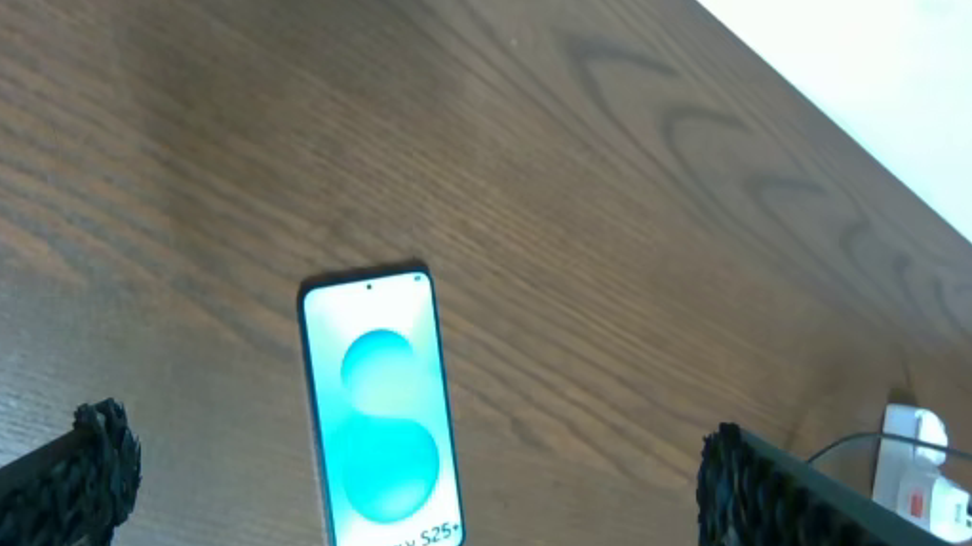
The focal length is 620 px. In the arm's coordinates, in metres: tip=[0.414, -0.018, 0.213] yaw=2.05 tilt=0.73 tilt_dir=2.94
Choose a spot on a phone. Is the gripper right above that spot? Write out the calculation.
Phone: at (368, 309)
Where the gripper would land: (185, 351)
Offset right in the image ≈ 0.088 m
Offset up in the image ≈ 0.020 m
Image right, in the arm's axes = (cos(yaw), sin(yaw)) = (cos(2.05), sin(2.05)) = (-0.461, 0.887)
Image up, in the arm's axes = (-sin(yaw), cos(yaw)) = (-0.887, -0.461)
Move = offset right · image right + offset up · image up = 0.088 · (-0.461, 0.887) + 0.020 · (-0.887, -0.461) = (-0.058, 0.069) m
New position = tip + move = (0.414, -0.018) + (-0.058, 0.069) = (0.356, 0.051) m
Distance to move = √((-0.058)² + 0.069²) = 0.090 m
Lined up (within 0.02 m)? 0.090 ≥ 0.02, so no
